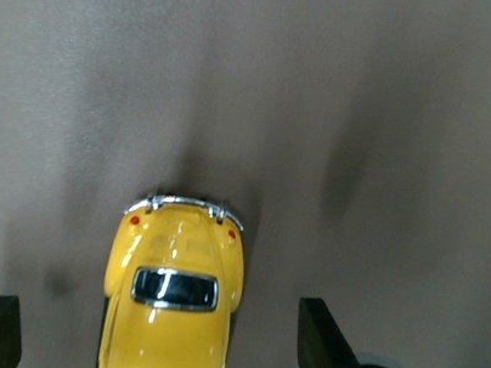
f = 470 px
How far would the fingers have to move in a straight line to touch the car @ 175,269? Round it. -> approx 3 centimeters
